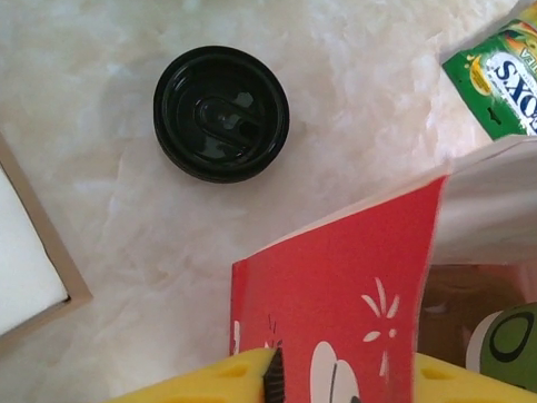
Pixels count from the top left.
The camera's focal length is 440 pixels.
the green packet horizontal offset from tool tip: 18 cm to the right
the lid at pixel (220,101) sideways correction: 8 cm to the left
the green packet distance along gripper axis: 34 cm
